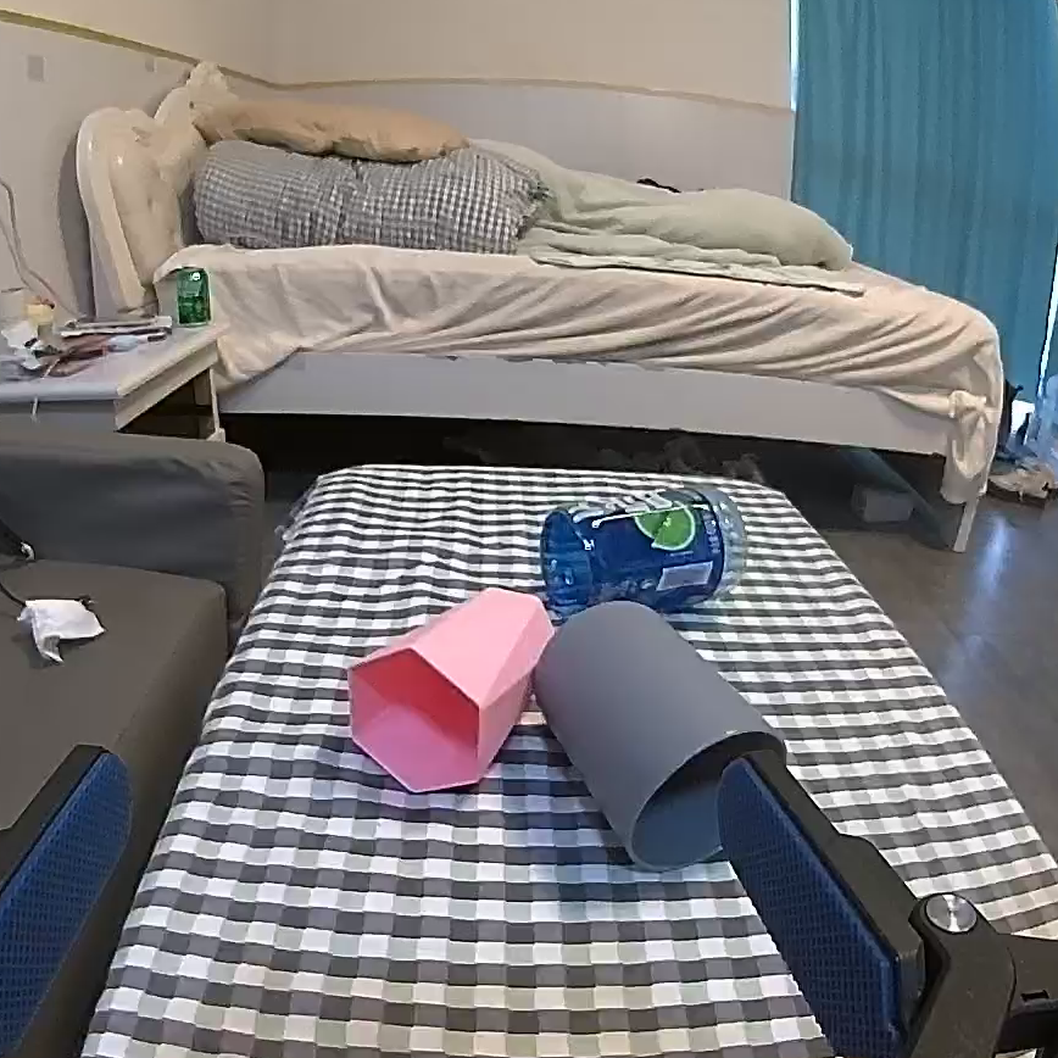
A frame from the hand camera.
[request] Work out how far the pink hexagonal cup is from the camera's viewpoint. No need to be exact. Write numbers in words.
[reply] Two hundred ninety-one millimetres
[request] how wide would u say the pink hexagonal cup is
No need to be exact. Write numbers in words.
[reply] Sixty millimetres
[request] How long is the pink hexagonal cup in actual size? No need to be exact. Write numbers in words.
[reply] Eighty-eight millimetres
